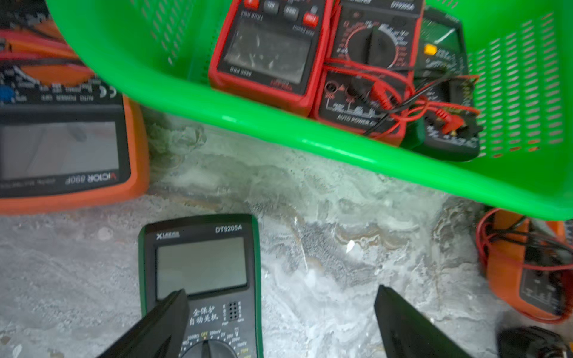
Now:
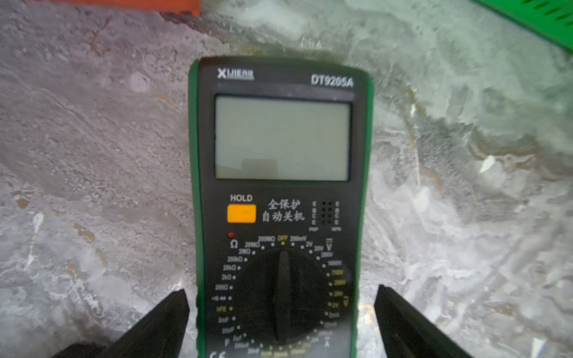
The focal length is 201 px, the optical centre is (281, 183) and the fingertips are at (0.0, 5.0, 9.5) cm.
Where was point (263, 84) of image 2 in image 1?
[186, 238]
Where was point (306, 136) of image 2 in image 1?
[216, 261]
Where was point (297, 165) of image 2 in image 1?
[211, 282]
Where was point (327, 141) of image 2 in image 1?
[230, 262]
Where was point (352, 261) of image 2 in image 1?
[255, 340]
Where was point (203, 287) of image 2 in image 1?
out of view
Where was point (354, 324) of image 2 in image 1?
out of view
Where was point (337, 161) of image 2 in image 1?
[239, 272]
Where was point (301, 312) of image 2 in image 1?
out of view
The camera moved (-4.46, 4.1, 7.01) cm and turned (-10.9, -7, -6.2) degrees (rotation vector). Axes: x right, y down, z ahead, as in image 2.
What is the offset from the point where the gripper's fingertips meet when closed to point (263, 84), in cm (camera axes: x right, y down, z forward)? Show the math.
Same point in image 1: (186, 238)
Lens distortion: small, but non-square pixels can throw off triangulation
Estimated depth ≈ 8.8 cm
Right of the camera ≈ -0.8 cm
Down from the camera ≈ -4.0 cm
From the fingertips = (right, down, depth) - fingertips = (-0.8, -4.0, 8.8) - (0.0, 5.0, 9.5) = (-0.8, -9.0, -0.7) cm
If I closed now, would that point be between the fingertips? no
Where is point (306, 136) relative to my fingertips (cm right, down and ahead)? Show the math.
Same point in image 1: (216, 261)
Lens distortion: small, but non-square pixels can throw off triangulation
Estimated depth ≈ 9.2 cm
Right of the camera ≈ 1.1 cm
Down from the camera ≈ -2.0 cm
From the fingertips = (right, down, depth) - fingertips = (1.1, -2.0, 9.2) - (0.0, 5.0, 9.5) = (1.1, -7.0, -0.3) cm
If I closed now, would that point be between the fingertips? no
